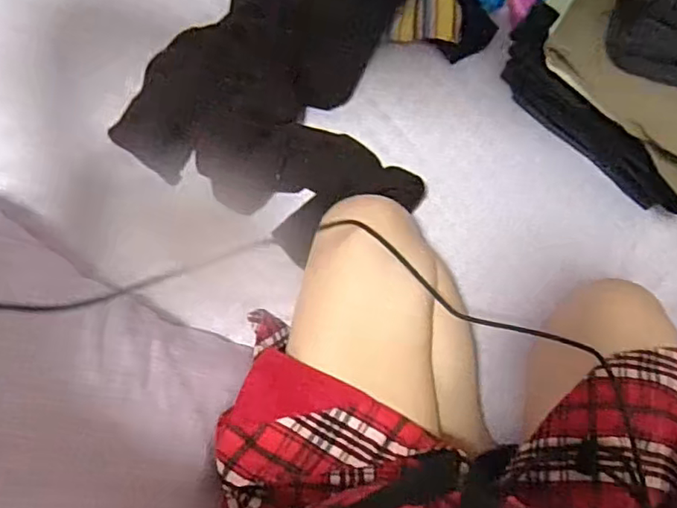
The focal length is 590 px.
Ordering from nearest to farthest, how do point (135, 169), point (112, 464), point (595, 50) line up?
1. point (112, 464)
2. point (595, 50)
3. point (135, 169)

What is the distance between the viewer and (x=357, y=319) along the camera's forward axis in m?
0.563

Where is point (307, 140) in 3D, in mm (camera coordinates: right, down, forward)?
(-33, -128, 686)

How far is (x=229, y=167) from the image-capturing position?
676 mm

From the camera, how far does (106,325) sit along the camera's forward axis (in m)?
0.543

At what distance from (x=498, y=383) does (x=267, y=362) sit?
271 millimetres

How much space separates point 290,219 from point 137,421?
0.275 m

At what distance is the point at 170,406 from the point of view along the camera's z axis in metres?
0.529

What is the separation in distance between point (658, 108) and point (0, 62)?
2.221 ft

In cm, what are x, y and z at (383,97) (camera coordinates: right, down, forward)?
(5.4, -18.1, 70.1)

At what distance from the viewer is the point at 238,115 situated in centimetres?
67.7

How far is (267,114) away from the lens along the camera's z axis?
682 millimetres

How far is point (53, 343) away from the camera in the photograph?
0.495m

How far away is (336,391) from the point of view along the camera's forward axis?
1.820 ft

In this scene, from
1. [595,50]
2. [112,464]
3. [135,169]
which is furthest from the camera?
[135,169]

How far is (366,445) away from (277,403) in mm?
92

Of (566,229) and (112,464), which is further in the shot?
(566,229)

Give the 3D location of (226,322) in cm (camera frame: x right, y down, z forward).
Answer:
(-12.2, 7.7, 65.7)

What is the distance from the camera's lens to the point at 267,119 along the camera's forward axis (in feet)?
2.236

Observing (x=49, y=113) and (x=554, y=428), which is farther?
(x=49, y=113)

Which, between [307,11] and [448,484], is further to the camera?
[307,11]

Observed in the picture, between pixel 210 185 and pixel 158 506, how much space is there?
338mm

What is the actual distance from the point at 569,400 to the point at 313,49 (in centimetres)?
47.4
